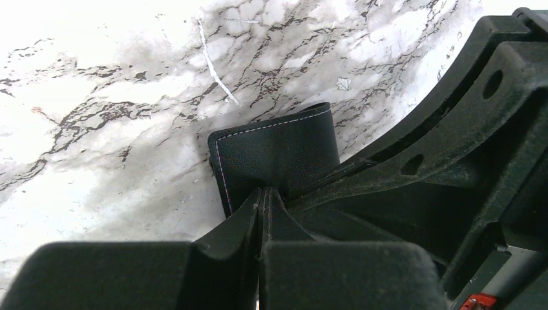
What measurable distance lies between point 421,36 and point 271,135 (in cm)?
14.2

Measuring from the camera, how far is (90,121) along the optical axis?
119 mm

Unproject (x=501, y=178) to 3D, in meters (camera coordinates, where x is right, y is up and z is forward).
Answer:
(0.063, -0.006, 0.078)

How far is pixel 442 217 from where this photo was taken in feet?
0.350

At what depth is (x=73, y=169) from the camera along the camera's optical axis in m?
0.120

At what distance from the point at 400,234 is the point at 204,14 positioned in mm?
132

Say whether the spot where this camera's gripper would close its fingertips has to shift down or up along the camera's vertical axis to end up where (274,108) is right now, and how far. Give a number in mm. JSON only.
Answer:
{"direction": "up", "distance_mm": 47}

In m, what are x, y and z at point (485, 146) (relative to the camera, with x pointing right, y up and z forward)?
(0.062, 0.004, 0.082)

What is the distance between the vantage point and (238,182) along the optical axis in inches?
5.69

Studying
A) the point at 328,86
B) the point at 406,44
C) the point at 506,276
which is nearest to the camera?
the point at 506,276

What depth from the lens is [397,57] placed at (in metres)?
0.194

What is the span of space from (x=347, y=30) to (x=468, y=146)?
11.8cm

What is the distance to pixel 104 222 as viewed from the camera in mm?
132

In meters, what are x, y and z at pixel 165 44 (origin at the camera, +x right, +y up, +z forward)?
(-0.050, 0.051, 0.124)

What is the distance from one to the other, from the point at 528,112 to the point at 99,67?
0.479 feet

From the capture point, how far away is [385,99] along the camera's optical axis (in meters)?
0.199

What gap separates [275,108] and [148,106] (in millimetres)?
66

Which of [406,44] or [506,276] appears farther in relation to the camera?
[406,44]

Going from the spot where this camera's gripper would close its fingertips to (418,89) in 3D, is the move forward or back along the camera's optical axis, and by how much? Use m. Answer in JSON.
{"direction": "forward", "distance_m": 0.064}

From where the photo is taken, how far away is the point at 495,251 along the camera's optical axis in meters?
0.085

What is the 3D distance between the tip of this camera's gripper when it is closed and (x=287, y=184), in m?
0.016

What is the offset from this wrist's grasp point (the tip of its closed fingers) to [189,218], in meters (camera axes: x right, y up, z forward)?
(-0.040, -0.014, 0.002)

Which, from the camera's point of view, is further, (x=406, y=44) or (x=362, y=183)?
(x=406, y=44)

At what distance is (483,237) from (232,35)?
0.438 feet

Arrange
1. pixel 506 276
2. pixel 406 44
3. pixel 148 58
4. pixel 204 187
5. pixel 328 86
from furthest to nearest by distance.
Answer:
1. pixel 406 44
2. pixel 328 86
3. pixel 204 187
4. pixel 148 58
5. pixel 506 276

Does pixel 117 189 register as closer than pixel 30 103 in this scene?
No

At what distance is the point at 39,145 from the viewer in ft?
0.369
